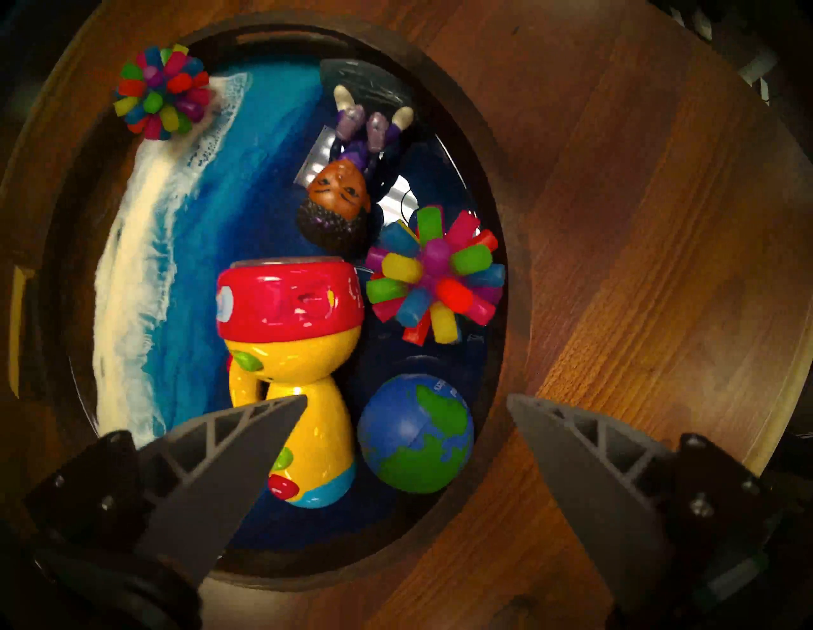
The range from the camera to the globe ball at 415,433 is 0.14m.
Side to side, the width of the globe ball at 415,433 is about 0.06m.
